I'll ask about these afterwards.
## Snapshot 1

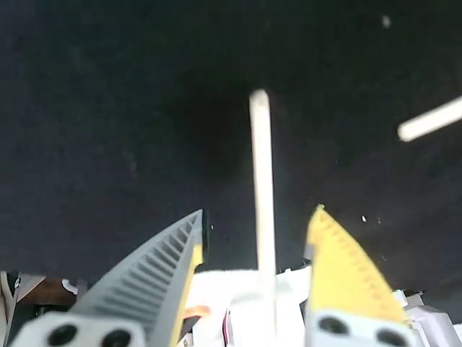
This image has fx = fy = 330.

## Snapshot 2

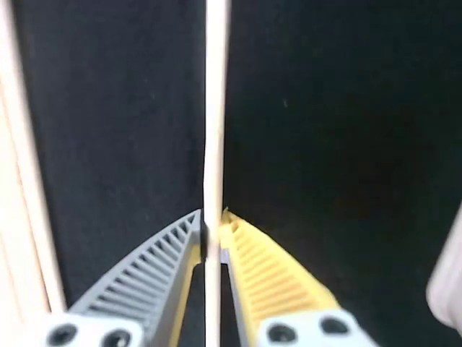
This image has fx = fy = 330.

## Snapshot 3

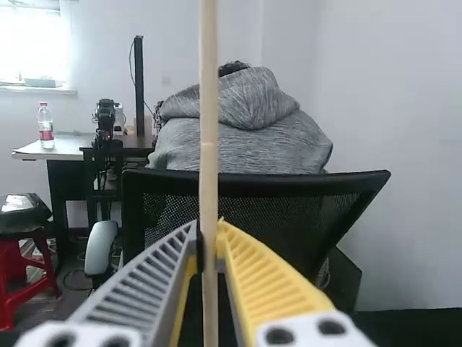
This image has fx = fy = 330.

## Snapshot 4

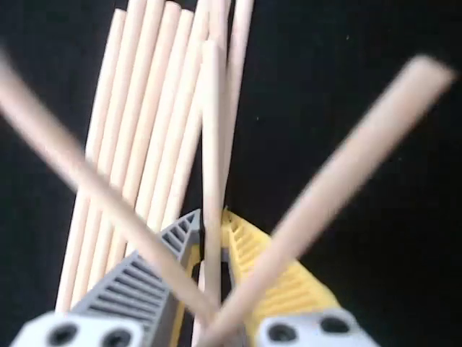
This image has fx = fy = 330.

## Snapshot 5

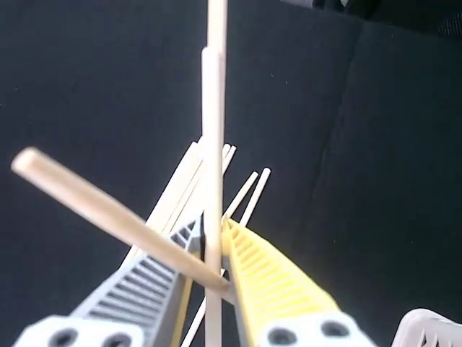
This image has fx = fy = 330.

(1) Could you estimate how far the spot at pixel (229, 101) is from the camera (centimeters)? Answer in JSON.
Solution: {"answer_cm": 30.0}
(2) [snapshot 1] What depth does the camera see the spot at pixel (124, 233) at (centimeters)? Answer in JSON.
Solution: {"answer_cm": 16.5}
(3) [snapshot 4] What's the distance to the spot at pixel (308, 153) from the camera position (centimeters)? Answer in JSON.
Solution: {"answer_cm": 13.1}
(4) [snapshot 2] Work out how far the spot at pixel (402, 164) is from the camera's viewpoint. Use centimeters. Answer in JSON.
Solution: {"answer_cm": 11.0}
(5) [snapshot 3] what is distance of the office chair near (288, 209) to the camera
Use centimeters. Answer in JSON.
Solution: {"answer_cm": 53.5}
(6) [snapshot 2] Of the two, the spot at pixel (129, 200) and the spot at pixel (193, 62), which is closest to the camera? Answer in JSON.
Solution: {"answer": "spot at pixel (193, 62)"}
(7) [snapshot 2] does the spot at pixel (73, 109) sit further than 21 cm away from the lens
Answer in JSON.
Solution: {"answer": false}
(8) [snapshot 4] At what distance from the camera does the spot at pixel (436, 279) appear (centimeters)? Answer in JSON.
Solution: {"answer_cm": 12.3}
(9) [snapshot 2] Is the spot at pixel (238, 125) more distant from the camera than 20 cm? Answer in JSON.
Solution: {"answer": false}
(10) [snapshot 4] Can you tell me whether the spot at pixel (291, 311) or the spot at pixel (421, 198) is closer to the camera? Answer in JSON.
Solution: {"answer": "spot at pixel (291, 311)"}
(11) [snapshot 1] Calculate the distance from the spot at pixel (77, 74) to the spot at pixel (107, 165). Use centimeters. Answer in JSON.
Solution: {"answer_cm": 4.0}
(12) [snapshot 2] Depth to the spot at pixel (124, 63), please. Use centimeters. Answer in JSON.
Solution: {"answer_cm": 9.9}
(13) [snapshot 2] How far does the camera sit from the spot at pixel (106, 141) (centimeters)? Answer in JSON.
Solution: {"answer_cm": 11.0}
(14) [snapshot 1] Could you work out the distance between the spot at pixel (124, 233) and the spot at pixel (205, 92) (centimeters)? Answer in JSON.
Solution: {"answer_cm": 9.8}
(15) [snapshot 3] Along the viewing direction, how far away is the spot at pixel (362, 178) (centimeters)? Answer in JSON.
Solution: {"answer_cm": 53.0}
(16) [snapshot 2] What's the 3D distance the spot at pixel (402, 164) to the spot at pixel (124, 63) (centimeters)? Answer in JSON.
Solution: {"answer_cm": 9.5}
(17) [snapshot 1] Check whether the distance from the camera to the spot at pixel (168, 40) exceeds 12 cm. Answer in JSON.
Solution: {"answer": false}
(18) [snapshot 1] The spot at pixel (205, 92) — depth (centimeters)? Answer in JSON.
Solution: {"answer_cm": 9.6}
